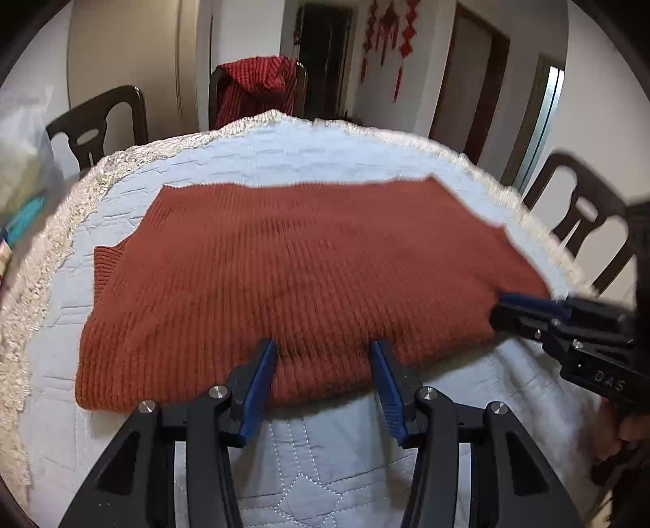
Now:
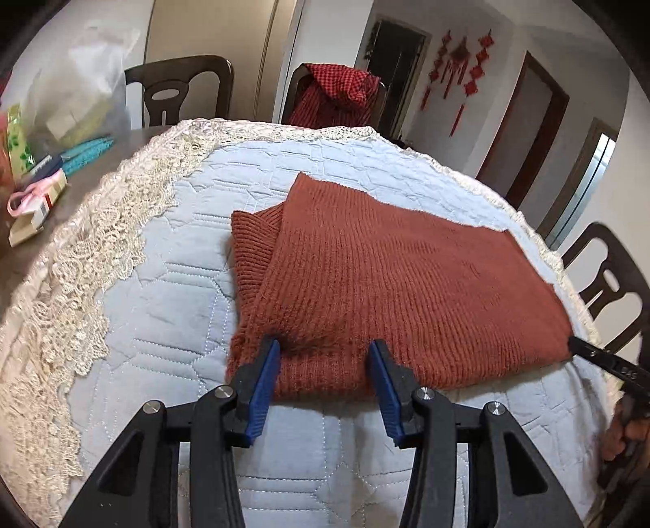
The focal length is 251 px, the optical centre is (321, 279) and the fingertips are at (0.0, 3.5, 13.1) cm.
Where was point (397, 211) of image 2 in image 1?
[268, 191]
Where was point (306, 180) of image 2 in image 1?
[166, 192]
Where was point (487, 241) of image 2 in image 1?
[401, 195]
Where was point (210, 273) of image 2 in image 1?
[86, 310]
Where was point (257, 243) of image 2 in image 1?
[107, 274]
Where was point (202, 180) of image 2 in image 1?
[94, 220]
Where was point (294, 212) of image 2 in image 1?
[145, 230]
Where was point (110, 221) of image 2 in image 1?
[33, 280]
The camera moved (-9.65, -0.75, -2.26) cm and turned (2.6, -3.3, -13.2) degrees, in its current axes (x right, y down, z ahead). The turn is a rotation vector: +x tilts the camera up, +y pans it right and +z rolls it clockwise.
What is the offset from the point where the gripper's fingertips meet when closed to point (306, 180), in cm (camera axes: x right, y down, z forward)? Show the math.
Match in image 1: (166, 192)
Lens distortion: too large to triangulate
Estimated depth: about 23.2 cm
Right of the camera: about -1.5 cm
Down from the camera: about -9.6 cm
From the fingertips = (right, down, depth) - fingertips = (-1.5, -9.6, 23.2) - (0.0, 3.5, 13.1) = (-1.5, -13.1, 10.1) cm
Between the fingers? no
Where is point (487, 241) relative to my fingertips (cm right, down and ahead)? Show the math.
Match in image 1: (401, 195)
Lens distortion: too large to triangulate
Estimated depth: about 25.5 cm
Right of the camera: about 20.3 cm
Down from the camera: about -4.7 cm
From the fingertips = (right, down, depth) - fingertips = (20.3, -4.7, 25.5) - (0.0, 3.5, 13.1) = (20.3, -8.2, 12.4) cm
Between the fingers? no
